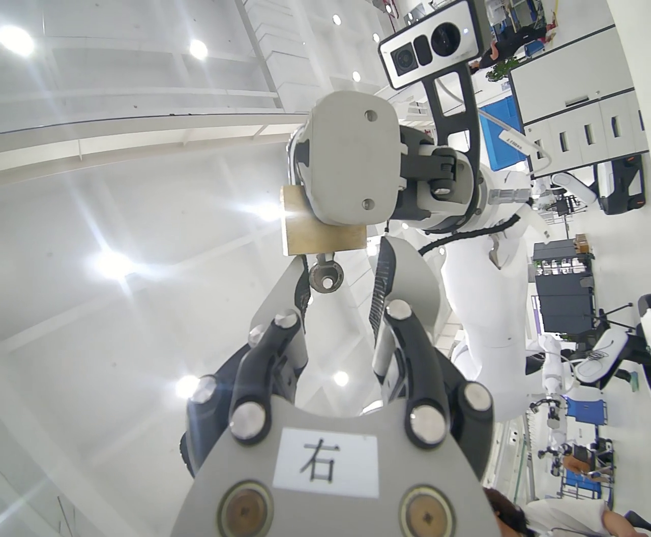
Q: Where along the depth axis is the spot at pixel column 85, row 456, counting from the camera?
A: 80.4 in.
